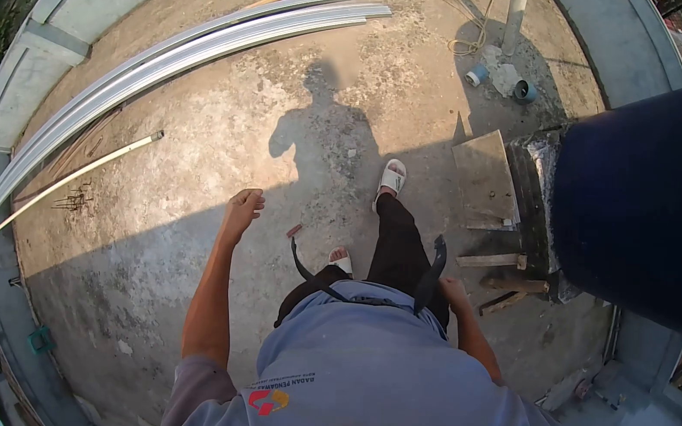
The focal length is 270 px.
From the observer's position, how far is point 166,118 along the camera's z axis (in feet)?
4.34

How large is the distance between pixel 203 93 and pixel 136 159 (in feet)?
2.05

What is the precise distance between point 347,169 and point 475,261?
0.79 meters

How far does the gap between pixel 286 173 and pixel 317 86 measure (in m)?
0.49

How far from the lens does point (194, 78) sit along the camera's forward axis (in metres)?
1.30

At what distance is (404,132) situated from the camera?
4.225 feet

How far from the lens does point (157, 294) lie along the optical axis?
1359 millimetres

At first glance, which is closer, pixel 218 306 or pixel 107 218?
pixel 218 306

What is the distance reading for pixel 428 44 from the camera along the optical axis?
4.103 feet

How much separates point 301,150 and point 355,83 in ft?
1.52

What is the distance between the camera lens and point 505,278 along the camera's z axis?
118.2 centimetres

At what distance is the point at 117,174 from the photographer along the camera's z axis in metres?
1.34

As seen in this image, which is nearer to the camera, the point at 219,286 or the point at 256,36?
the point at 219,286

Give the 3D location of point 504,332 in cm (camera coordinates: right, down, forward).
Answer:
(100.5, 74.1, 128.4)

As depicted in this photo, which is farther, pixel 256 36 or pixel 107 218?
pixel 107 218

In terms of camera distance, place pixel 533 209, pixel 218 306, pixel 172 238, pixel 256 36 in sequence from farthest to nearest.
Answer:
1. pixel 172 238
2. pixel 256 36
3. pixel 533 209
4. pixel 218 306

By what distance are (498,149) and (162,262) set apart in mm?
1888

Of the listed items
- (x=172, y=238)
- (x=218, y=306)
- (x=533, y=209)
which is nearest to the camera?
(x=218, y=306)

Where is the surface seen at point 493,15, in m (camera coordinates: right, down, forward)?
(1.024, -1.321, 1.179)

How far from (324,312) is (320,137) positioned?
1.04 meters

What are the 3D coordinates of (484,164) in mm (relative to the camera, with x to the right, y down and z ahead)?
(653, -221, 1070)

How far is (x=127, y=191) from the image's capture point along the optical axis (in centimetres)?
133.5

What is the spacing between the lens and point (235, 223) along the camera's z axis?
503 millimetres
